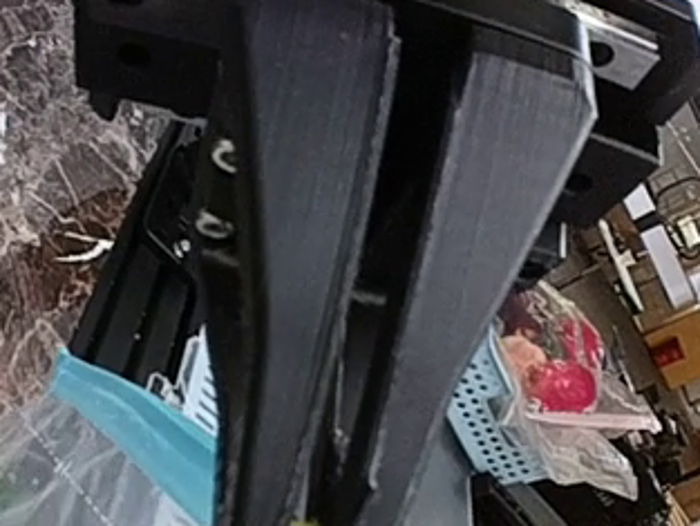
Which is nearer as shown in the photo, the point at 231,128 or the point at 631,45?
the point at 231,128

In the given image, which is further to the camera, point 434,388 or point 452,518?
point 452,518

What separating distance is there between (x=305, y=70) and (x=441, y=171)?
21 millimetres

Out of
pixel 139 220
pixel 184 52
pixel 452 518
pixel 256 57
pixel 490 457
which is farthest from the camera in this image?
pixel 490 457

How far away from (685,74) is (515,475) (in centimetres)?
77.3

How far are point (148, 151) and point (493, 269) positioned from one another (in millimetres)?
522

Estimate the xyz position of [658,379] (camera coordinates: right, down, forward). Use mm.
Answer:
(2047, 744, 4764)

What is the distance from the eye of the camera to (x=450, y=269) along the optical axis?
9.3 centimetres

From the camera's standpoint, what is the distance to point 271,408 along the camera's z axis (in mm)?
90

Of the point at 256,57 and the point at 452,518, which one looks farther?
the point at 452,518

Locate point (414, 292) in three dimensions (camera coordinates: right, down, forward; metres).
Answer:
(0.008, 0.003, 0.092)

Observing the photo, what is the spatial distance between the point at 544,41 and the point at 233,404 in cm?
6.5

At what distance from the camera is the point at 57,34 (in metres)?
0.539

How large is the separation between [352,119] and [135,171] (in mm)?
488

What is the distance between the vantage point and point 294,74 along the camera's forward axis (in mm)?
92

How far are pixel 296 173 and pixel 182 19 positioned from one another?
0.031 metres

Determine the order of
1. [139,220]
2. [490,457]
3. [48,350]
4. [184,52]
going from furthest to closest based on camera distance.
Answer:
[490,457]
[139,220]
[48,350]
[184,52]

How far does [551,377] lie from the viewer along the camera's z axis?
0.786 metres

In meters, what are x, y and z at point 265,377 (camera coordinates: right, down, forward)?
(-0.010, 0.013, 0.090)

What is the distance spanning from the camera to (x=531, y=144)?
0.097m

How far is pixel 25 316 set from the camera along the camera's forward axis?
39.3 cm

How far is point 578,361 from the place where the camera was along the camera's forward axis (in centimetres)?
80.6

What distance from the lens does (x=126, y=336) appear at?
45.6cm
